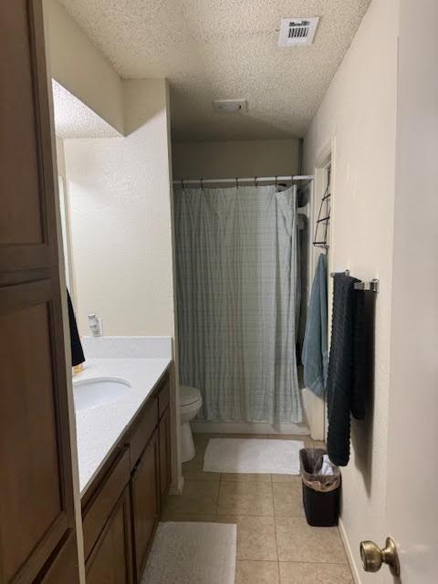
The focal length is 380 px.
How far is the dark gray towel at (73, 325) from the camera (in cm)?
166.3
